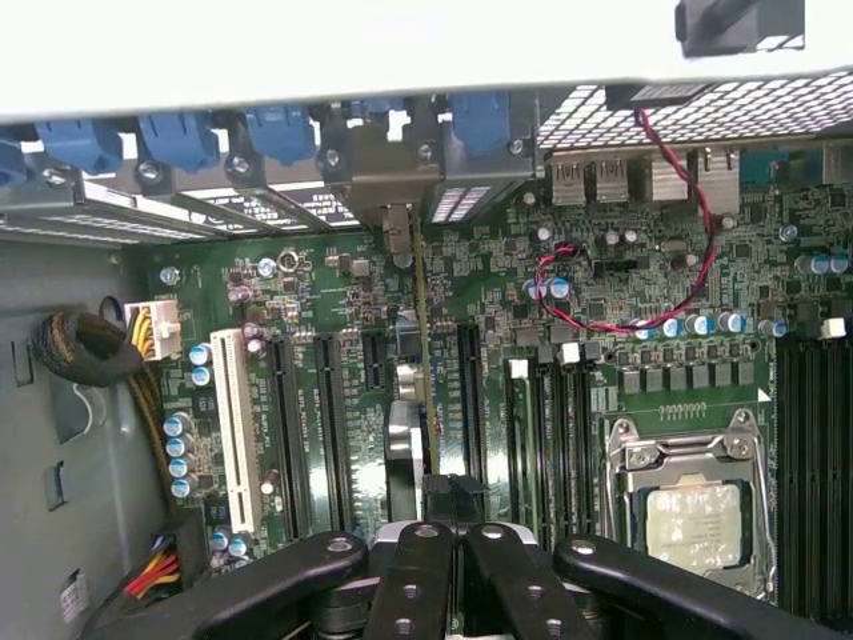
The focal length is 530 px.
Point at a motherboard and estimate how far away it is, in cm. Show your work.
Location: (637, 439)
Edges: (163, 391), (777, 391)
Size in pixels = 777 - 163 = 614 px
Actual size: about 27.4 cm
Distance = focal length * actual size / size in pixels = 530 * 27.4 / 614 = 23.7 cm
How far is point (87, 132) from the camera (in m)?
0.101
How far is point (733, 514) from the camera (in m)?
0.235
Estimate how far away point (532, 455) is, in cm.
23.4
